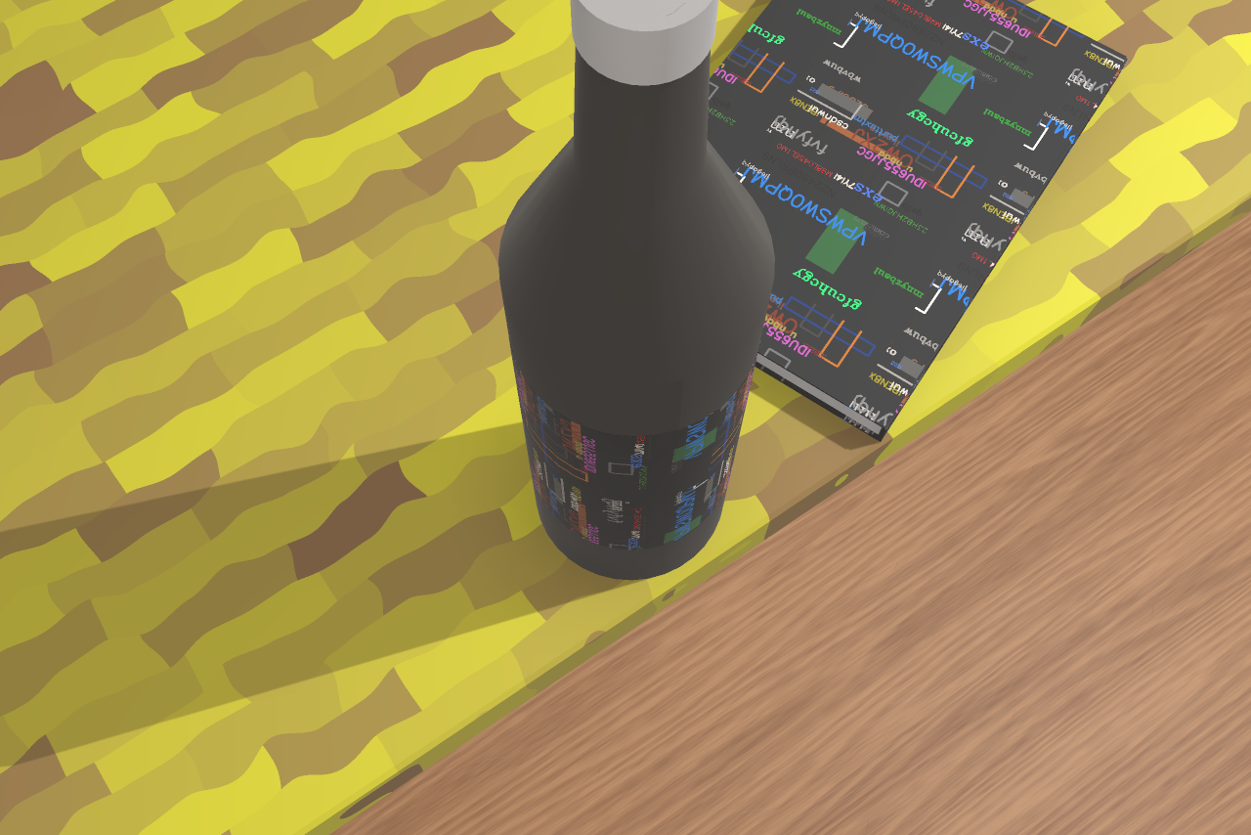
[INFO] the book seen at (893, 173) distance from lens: 23 inches
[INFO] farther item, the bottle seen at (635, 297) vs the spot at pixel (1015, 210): the spot at pixel (1015, 210)
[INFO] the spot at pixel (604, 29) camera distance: 10 inches
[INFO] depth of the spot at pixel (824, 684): 55 inches
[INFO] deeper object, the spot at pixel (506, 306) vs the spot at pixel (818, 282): the spot at pixel (818, 282)
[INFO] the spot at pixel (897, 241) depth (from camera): 23 inches
